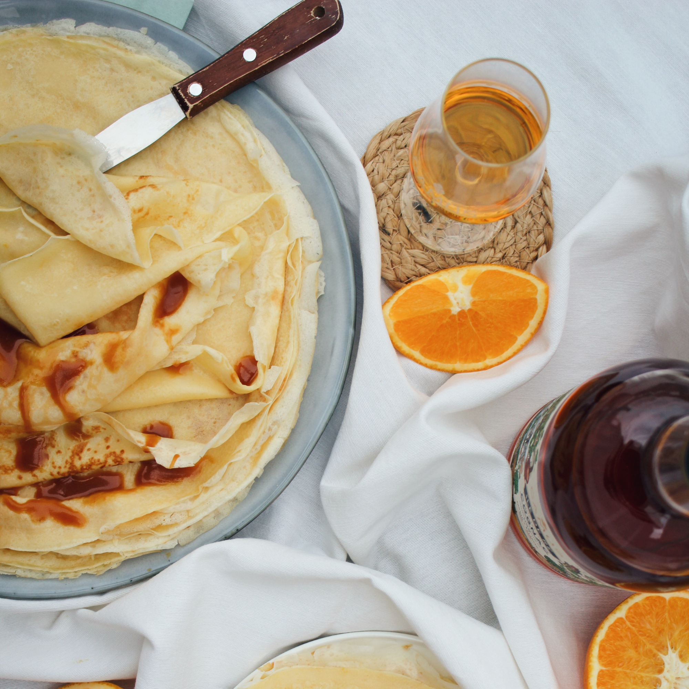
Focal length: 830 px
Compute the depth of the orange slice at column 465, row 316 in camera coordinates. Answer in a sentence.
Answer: I'd say 40.5cm.
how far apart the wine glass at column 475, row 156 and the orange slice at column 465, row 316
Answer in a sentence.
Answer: That's roughly 7.6cm.
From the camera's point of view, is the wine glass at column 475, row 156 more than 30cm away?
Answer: yep
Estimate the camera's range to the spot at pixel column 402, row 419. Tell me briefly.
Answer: About 40.9cm.
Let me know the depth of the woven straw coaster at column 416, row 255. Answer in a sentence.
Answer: Its depth is about 41.6cm.
